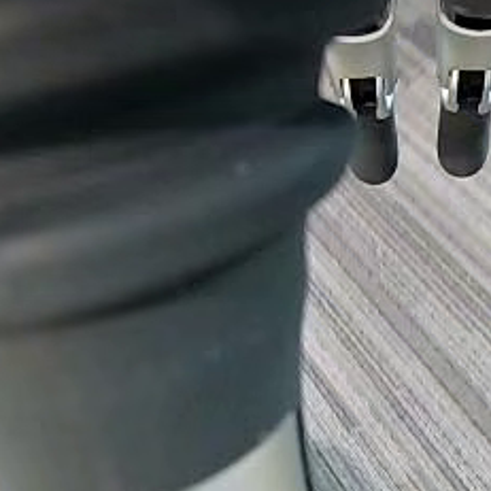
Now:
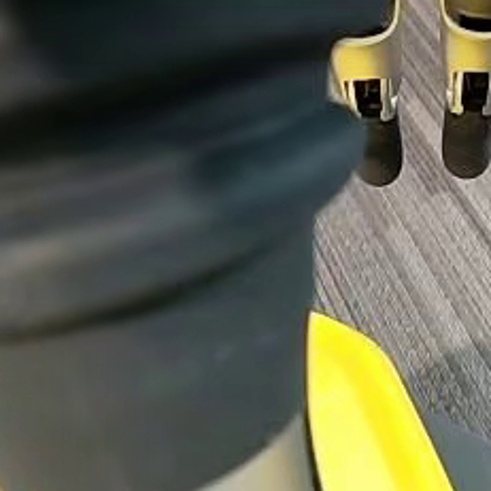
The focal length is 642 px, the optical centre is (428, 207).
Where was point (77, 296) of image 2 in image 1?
on the gripper
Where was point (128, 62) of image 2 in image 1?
on the gripper
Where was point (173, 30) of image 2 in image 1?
on the gripper
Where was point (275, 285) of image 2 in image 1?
on the gripper
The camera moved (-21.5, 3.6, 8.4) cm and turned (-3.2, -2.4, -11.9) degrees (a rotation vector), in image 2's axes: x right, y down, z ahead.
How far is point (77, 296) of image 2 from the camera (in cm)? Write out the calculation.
Match in image 1: it moves with the camera, so can't triangulate
Estimated depth ≈ 5.0 cm
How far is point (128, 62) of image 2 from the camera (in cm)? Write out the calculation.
Match in image 1: it moves with the camera, so can't triangulate
Estimated depth ≈ 4.7 cm
